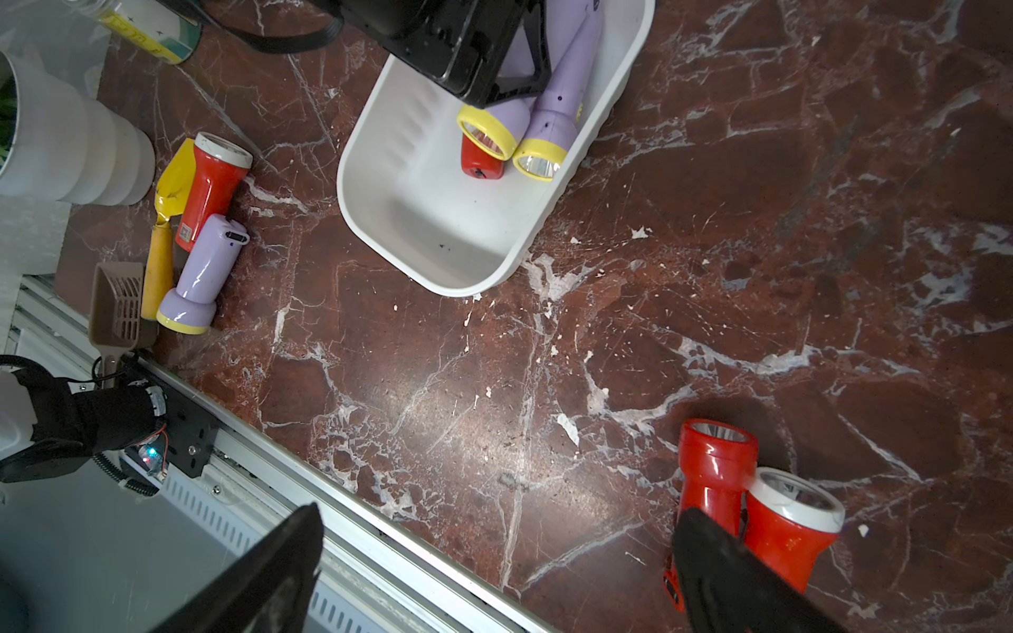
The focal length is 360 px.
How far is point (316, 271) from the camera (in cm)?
37.1
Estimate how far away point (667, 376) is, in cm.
27.8
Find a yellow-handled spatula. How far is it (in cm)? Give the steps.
Pixel: (163, 235)
Edges: (148, 318), (183, 142)
Apparent span = sqrt((183 - 148)^2 + (318 - 142)^2) = 179 px
True span: about 19.4 cm
Depth = focal length * true span / apparent span = 360 * 19.4 / 179 = 39.0 cm
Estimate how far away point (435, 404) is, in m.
0.33
